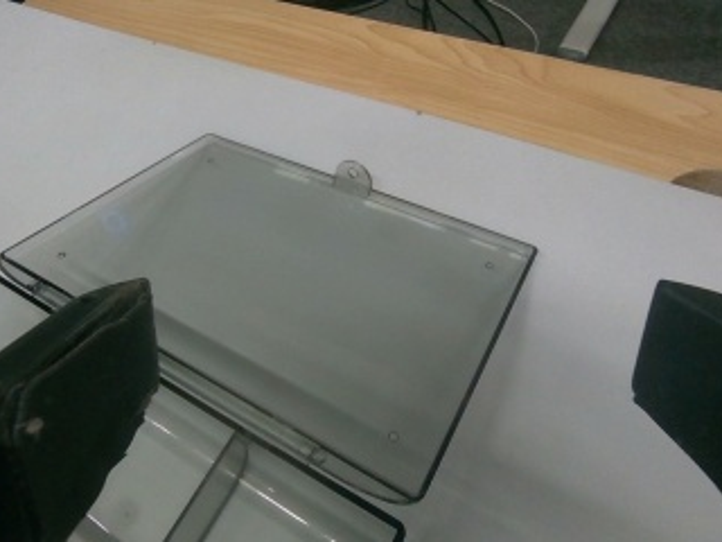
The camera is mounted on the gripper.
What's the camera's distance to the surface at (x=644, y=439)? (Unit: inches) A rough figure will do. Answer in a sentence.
The surface at (x=644, y=439) is at a depth of 7 in.
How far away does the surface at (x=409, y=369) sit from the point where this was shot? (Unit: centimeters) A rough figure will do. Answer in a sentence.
The surface at (x=409, y=369) appears at a camera distance of 19 cm.
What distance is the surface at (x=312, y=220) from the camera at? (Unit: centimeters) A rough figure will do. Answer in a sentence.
The estimated depth of the surface at (x=312, y=220) from the camera is 23 cm.
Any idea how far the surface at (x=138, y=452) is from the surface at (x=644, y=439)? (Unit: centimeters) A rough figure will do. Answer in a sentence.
The distance from the surface at (x=138, y=452) to the surface at (x=644, y=439) is 18 cm.
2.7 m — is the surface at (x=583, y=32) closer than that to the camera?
yes
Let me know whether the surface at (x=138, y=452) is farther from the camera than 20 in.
no
